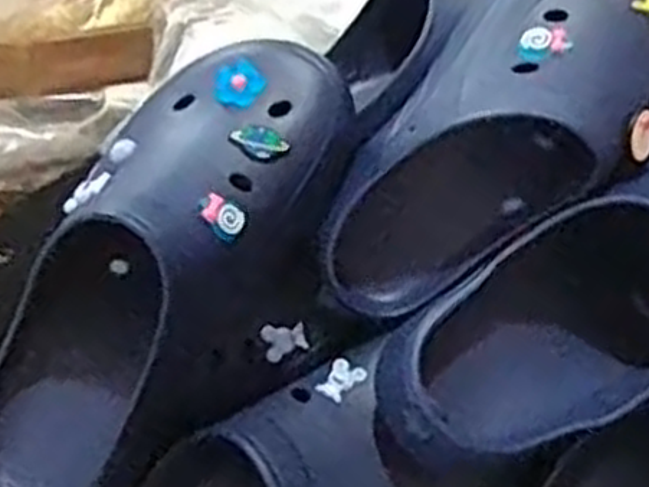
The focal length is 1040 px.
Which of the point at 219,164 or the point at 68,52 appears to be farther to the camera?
the point at 68,52

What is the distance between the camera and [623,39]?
535 millimetres

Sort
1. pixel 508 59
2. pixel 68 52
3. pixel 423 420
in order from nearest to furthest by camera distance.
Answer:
pixel 423 420
pixel 508 59
pixel 68 52

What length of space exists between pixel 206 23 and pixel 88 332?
22.4cm

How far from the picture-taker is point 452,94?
53.8cm

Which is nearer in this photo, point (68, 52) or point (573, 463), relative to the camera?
point (573, 463)

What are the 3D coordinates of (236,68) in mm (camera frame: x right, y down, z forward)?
(-45, -90, 535)

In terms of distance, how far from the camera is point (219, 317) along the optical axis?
0.527m

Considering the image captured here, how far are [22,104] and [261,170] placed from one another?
25.9 cm

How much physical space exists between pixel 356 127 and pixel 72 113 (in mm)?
240

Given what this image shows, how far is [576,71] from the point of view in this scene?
1.719 ft

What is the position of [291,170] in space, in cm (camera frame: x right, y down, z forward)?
(-1.7, -3.6, 52.1)

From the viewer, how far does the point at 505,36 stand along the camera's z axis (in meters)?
0.538

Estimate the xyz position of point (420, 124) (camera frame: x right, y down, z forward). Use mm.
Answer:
(50, -61, 542)

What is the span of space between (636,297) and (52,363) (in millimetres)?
323

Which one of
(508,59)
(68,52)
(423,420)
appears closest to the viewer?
(423,420)

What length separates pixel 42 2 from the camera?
2.463 feet

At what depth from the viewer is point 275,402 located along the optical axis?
0.542 meters

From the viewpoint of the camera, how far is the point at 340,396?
1.778 feet

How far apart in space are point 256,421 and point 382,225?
12.3 cm

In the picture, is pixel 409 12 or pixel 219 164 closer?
pixel 219 164

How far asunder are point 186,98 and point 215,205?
0.274ft

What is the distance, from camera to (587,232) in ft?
1.924
